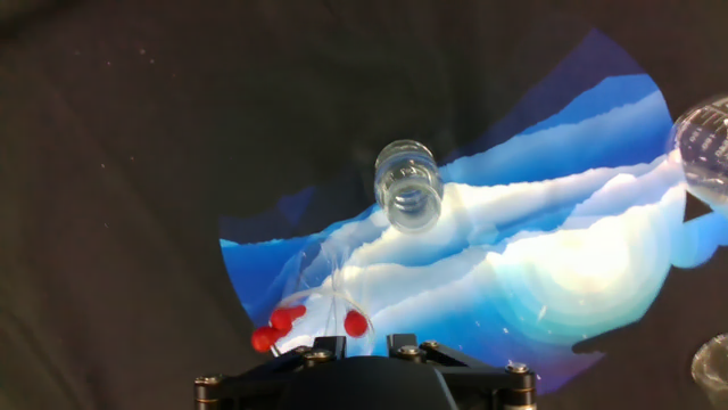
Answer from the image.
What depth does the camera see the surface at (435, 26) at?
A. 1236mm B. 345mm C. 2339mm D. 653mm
B
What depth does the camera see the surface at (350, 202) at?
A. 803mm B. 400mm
B
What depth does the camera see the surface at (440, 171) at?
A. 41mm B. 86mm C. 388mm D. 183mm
C
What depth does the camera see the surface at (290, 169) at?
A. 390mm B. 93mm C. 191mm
A
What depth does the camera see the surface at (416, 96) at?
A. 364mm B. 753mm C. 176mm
A
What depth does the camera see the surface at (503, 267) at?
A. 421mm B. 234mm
A
